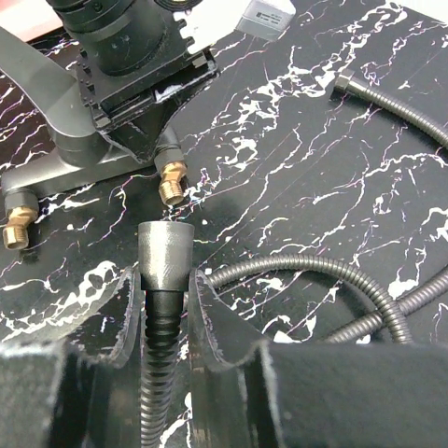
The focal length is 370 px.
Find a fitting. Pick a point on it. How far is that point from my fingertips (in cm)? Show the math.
Where the fingertips would meet: at (169, 275), depth ~ 14.9 cm
Fitting: at (15, 233), depth ~ 31.9 cm
Forward = object depth - fingertip depth = 31.9 - 14.9 = 17.0 cm
Right of the fingertips ~ -13.7 cm
Down from the fingertips ~ -1.4 cm
Straight-line distance = sqrt(forward**2 + right**2 + down**2) = sqrt(17.0**2 + (-13.7)**2 + (-1.4)**2) = 21.9 cm
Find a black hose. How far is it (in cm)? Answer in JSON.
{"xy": [293, 261], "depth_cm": 29.2}
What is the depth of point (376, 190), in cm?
34.0
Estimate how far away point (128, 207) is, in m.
0.350
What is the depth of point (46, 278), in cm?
32.1
